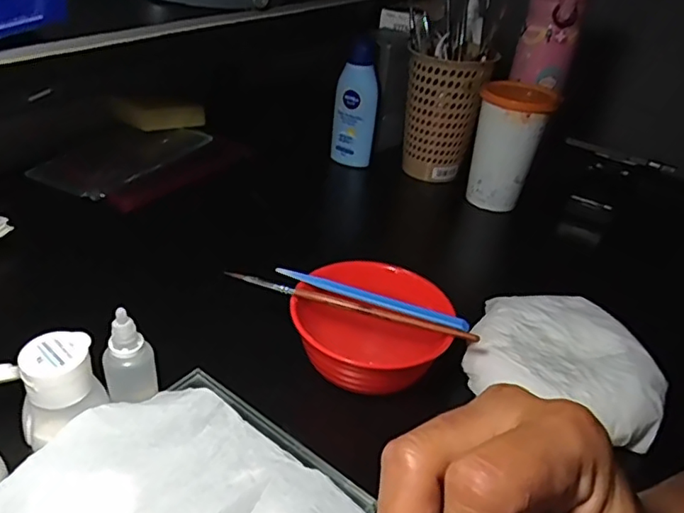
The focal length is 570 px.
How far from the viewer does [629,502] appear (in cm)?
17.9

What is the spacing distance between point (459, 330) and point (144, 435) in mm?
205

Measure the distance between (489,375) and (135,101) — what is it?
1.777ft

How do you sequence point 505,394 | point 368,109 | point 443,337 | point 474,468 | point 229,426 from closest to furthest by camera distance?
point 474,468, point 505,394, point 229,426, point 443,337, point 368,109

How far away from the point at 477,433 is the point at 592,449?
34 mm

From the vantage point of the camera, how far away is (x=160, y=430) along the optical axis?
1.049ft

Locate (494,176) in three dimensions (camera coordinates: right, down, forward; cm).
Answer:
(16.2, -8.5, 61.9)

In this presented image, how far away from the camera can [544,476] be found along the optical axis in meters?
0.17

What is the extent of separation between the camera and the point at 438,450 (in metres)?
0.18

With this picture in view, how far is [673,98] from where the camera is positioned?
905mm

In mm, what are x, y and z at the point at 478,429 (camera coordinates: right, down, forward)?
(45, 57, 191)

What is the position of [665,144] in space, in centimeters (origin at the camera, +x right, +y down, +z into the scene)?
(58.3, -20.2, 106.6)

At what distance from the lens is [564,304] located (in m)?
0.43

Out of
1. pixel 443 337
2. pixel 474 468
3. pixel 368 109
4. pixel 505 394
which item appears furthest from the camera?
pixel 368 109

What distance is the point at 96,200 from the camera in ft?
1.84

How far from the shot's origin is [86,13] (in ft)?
1.72

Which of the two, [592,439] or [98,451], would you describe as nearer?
[592,439]

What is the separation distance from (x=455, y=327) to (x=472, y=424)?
0.616ft

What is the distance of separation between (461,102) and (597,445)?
50.2cm

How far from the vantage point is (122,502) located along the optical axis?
0.29 m

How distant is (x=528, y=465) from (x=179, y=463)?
215 millimetres

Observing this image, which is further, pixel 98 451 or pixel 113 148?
pixel 113 148

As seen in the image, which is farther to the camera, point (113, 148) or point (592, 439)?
point (113, 148)
